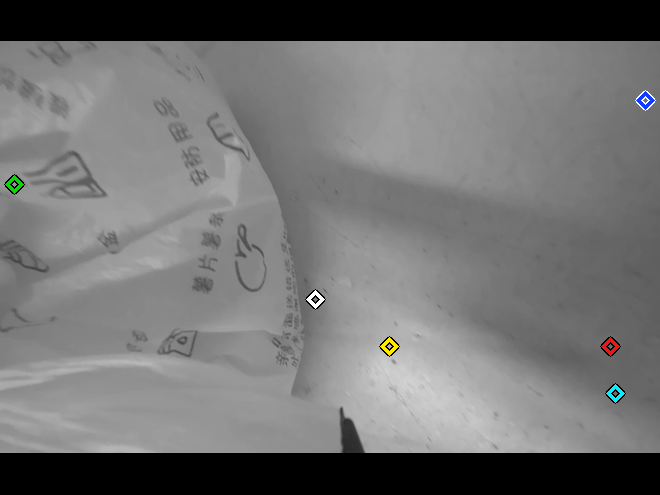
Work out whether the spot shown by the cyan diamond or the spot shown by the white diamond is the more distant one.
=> The spot shown by the white diamond
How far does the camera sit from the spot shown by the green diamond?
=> 10.3 cm
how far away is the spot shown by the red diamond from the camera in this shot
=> 11.1 cm
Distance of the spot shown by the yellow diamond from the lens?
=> 15.6 cm
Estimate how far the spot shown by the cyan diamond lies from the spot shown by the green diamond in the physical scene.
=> 22.6 cm
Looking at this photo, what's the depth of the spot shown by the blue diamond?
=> 10.9 cm
